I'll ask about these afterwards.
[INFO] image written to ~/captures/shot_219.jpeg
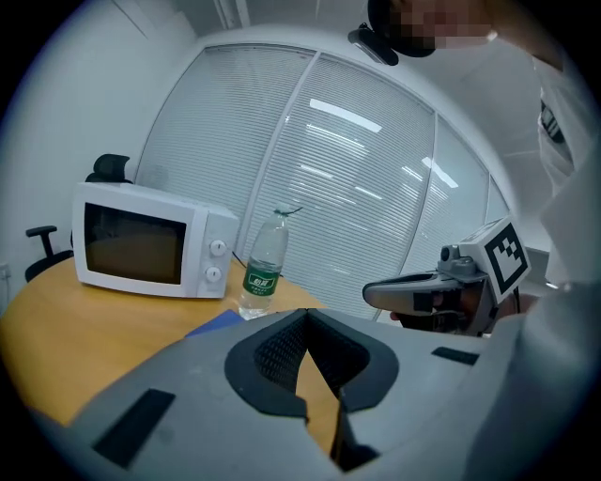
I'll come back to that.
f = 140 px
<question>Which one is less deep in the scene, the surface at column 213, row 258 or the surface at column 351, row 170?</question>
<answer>The surface at column 213, row 258</answer>
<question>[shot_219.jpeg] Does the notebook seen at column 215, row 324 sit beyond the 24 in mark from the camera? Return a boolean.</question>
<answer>False</answer>
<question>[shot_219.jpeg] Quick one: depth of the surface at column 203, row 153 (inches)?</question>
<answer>27.8 in</answer>
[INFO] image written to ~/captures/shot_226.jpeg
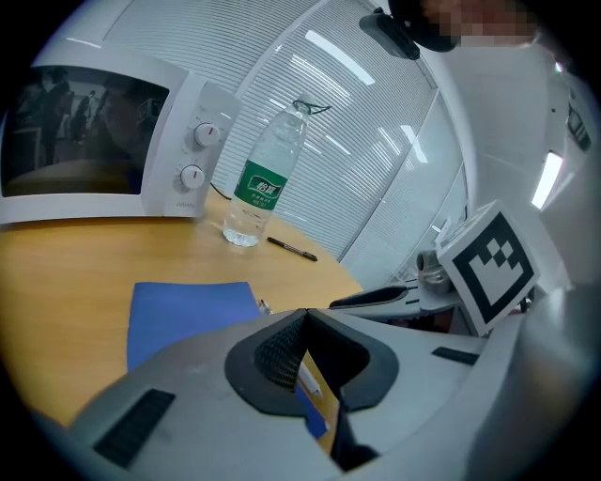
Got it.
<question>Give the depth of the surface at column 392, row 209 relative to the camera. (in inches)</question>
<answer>42.1 in</answer>
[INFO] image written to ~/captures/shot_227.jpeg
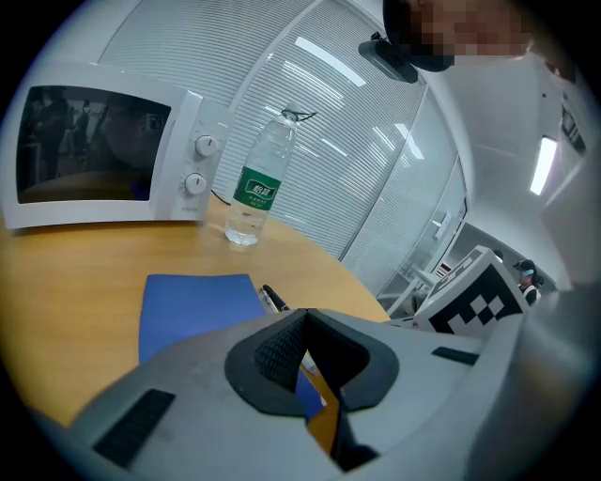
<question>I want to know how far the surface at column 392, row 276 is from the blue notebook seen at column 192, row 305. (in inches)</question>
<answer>81.1 in</answer>
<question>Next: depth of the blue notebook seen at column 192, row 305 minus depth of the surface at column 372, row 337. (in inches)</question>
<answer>3.0 in</answer>
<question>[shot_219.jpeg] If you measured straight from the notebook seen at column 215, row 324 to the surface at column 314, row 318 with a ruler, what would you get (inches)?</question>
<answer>13.1 in</answer>
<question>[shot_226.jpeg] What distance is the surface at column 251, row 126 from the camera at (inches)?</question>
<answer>20.9 in</answer>
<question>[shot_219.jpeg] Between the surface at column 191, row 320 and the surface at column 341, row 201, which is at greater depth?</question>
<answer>The surface at column 341, row 201</answer>
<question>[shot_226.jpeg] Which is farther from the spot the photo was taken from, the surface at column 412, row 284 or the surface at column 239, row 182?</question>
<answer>The surface at column 239, row 182</answer>
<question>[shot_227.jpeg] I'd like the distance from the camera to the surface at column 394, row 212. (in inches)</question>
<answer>44.9 in</answer>
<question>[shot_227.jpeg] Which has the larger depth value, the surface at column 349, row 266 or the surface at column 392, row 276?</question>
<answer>The surface at column 392, row 276</answer>
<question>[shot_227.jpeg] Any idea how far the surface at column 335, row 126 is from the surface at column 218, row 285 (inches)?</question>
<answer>36.6 in</answer>
